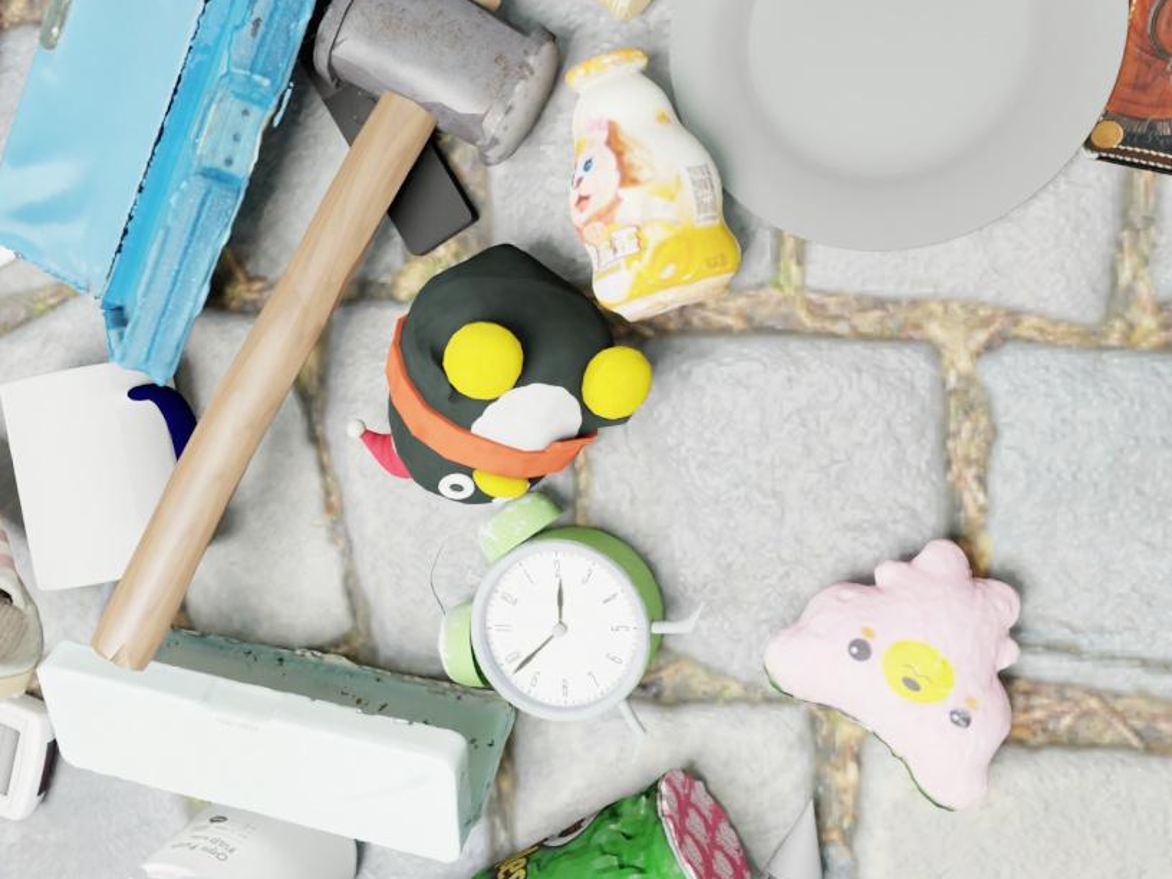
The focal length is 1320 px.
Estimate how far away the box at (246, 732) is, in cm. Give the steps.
Opposite edges: (36, 670), (492, 783)
Actual size ≈ 21.5 cm
Size in pixels = √((492 − 36)² + (783 − 670)²) = 470 px
Depth = focal length × actual size / size in pixels = 1320 × 21.5 / 470 = 60.4 cm
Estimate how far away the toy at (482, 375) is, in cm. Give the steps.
Opposite edges: (391, 475), (586, 294)
Actual size ≈ 11.4 cm
Size in pixels = √((586 − 391)² + (475 − 294)²) = 266 px
Depth = focal length × actual size / size in pixels = 1320 × 11.4 / 266 = 56.6 cm
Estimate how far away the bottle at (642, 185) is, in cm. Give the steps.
Opposite edges: (600, 54), (676, 309)
Actual size ≈ 11.1 cm
Size in pixels = √((676 − 600)² + (309 − 54)²) = 266 px
Depth = focal length × actual size / size in pixels = 1320 × 11.1 / 266 = 55.1 cm
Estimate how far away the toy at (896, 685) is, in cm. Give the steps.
Opposite edges: (776, 635), (985, 792)
Actual size ≈ 10.6 cm
Size in pixels = √((985 − 776)² + (792 − 635)²) = 261 px
Depth = focal length × actual size / size in pixels = 1320 × 10.6 / 261 = 53.6 cm
